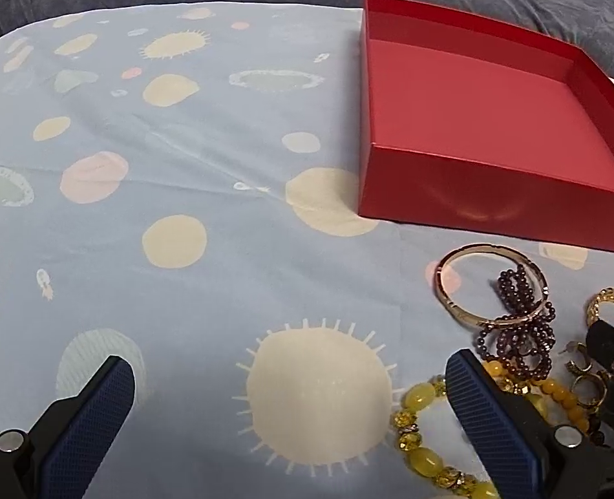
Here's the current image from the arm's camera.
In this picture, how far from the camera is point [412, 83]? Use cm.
30 cm
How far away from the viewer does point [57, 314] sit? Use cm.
17 cm
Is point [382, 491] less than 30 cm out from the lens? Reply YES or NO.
YES
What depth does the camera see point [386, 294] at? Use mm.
185 mm
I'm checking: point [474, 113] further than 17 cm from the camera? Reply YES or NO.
YES
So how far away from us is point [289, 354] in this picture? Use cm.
17 cm
